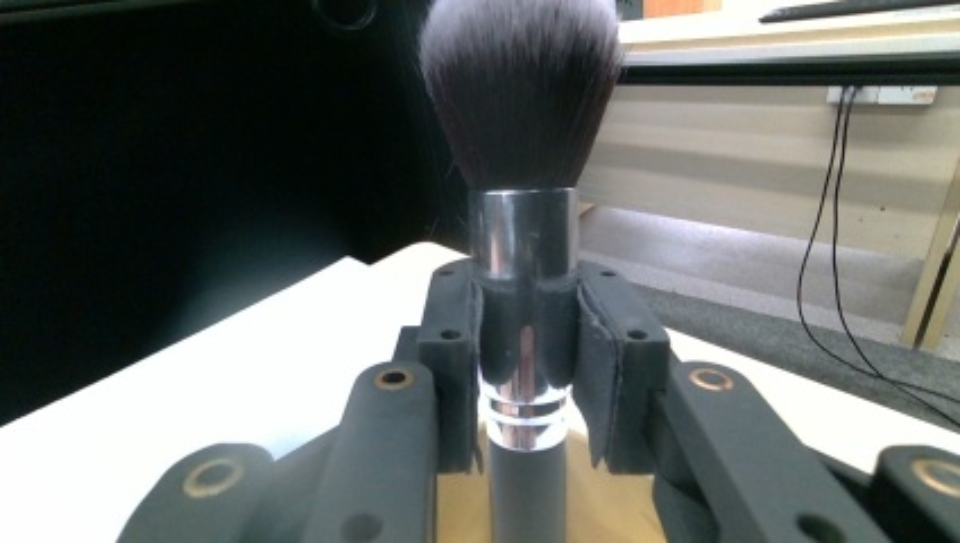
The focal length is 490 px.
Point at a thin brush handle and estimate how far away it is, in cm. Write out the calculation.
Pixel: (528, 473)
Edge pixels: (492, 493), (564, 493)
Size in the image = 564 - 492 = 72 px
Actual size: about 1.4 cm
Distance from the camera = focal length * actual size / size in the image = 490 * 1.4 / 72 = 9.5 cm
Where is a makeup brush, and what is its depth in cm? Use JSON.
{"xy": [517, 55], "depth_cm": 6.4}
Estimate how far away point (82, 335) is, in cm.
99.8
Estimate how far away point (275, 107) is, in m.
1.156
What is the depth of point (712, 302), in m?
1.482
